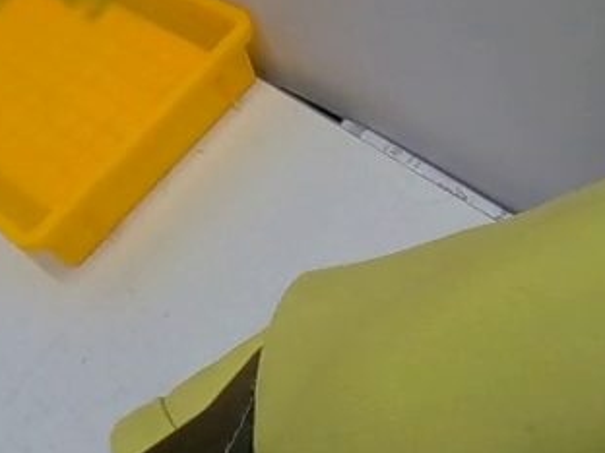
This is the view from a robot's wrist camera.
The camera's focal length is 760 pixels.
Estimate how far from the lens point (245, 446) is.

The depth is 9.2 centimeters.

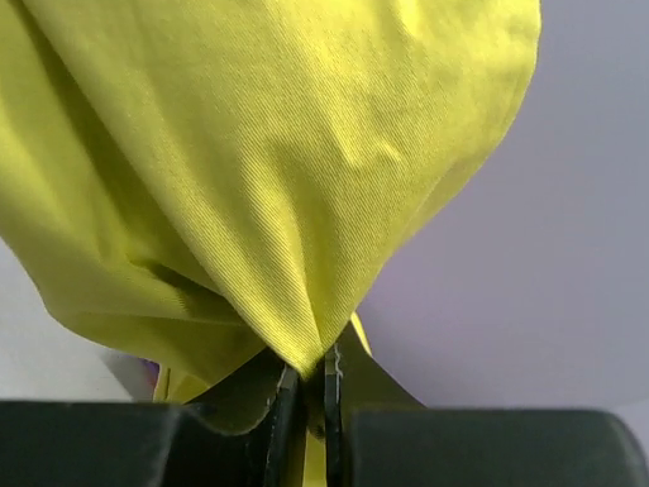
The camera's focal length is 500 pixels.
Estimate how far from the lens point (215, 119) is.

The depth is 9.9 centimeters.

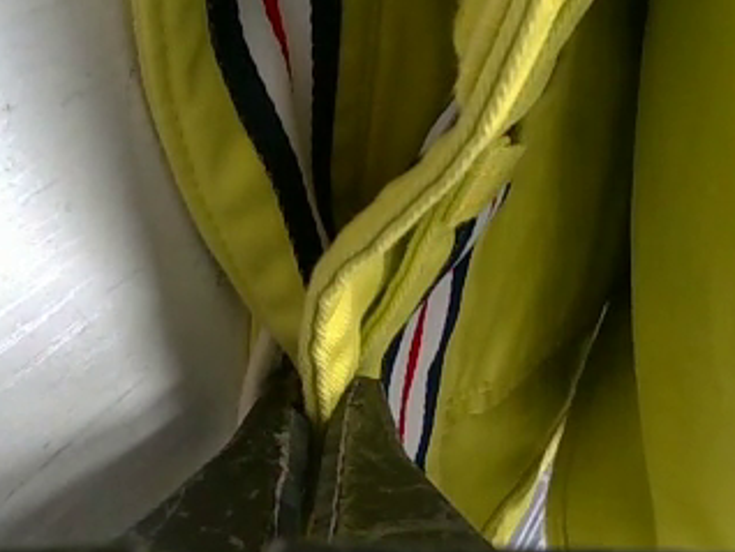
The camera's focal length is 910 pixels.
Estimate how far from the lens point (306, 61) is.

The depth is 12.4 centimeters.

